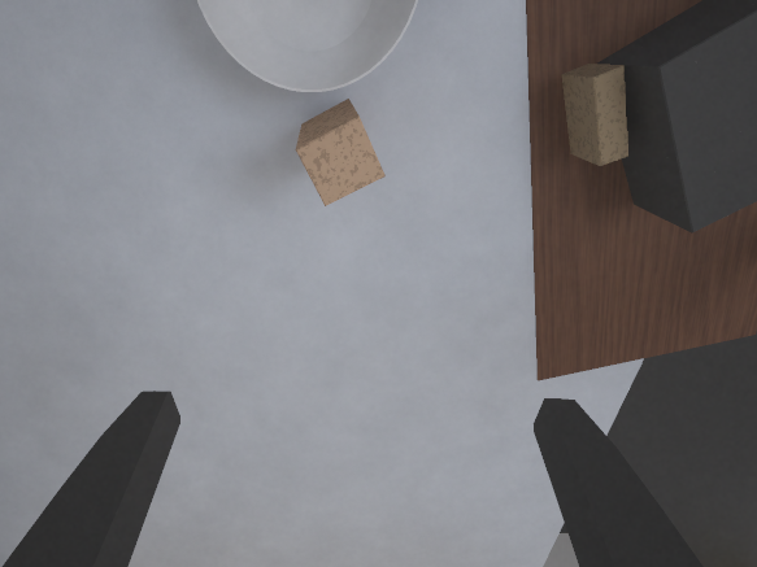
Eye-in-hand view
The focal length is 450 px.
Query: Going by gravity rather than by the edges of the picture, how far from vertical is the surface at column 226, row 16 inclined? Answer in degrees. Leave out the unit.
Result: 25
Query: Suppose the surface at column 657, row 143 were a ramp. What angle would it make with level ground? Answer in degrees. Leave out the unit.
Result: 90
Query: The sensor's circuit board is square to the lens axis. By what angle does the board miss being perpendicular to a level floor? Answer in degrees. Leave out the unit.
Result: 63
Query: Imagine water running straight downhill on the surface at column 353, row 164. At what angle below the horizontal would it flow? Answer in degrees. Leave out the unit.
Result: 0
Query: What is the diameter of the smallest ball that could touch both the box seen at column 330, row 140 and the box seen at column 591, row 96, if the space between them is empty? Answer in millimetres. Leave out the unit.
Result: 149
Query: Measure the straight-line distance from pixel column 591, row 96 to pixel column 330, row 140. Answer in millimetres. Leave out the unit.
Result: 188
